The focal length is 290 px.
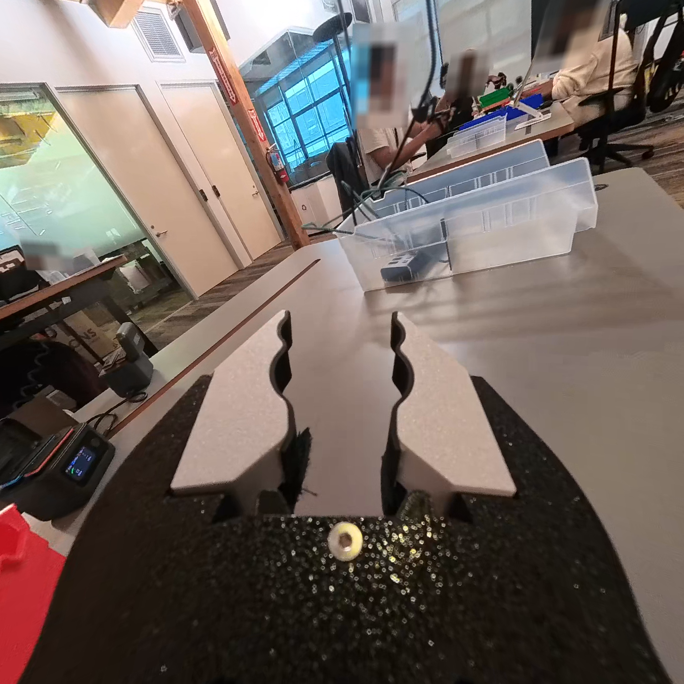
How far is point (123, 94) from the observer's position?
333.8 centimetres

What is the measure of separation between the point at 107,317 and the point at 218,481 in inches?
195.79

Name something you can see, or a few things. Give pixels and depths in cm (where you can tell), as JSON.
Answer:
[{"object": "clear plastic bin", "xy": [511, 237]}, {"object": "grey table", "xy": [518, 333], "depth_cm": 26.2}]

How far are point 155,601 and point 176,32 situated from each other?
5.924m

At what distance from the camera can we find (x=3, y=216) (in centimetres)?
260.3

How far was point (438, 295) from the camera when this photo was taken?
0.369 metres

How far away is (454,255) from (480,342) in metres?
0.151

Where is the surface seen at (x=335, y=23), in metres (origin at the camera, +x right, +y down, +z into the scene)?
(-0.066, -3.008, 2.709)

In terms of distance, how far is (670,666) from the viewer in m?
0.101

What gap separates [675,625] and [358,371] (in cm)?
23.2

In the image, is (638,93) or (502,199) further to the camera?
(638,93)

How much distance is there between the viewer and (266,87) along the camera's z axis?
467.5cm

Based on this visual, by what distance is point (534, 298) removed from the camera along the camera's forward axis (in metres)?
0.294

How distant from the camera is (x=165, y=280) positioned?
4.112 metres

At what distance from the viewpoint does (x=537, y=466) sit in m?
0.066

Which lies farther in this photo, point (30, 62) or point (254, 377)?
point (30, 62)

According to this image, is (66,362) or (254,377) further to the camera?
(66,362)

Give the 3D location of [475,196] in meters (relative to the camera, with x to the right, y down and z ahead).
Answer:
(0.149, -0.162, 0.320)
